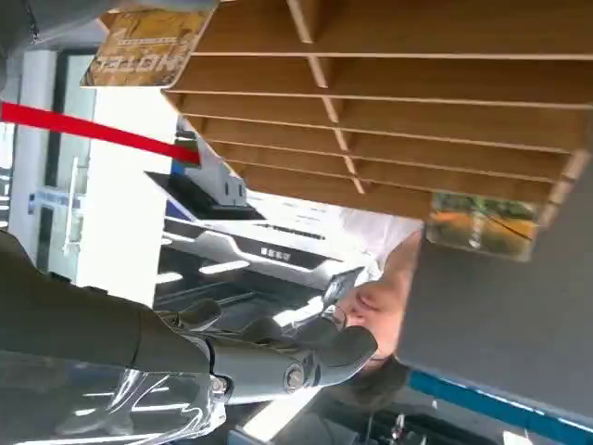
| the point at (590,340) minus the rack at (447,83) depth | 10 cm. |
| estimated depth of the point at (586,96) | 15 cm. |
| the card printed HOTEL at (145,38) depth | 16 cm. |
